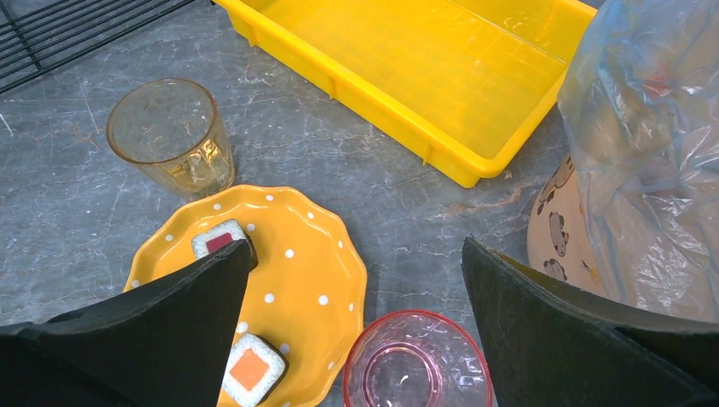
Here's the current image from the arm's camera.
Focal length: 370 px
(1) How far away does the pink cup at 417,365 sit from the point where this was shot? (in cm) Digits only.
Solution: 29.0
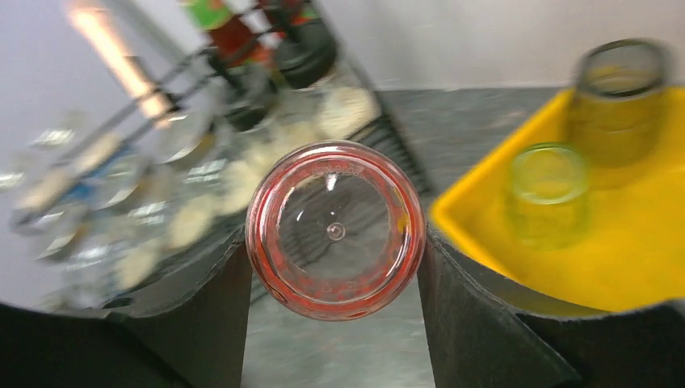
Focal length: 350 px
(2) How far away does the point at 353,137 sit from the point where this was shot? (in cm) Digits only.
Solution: 33.9
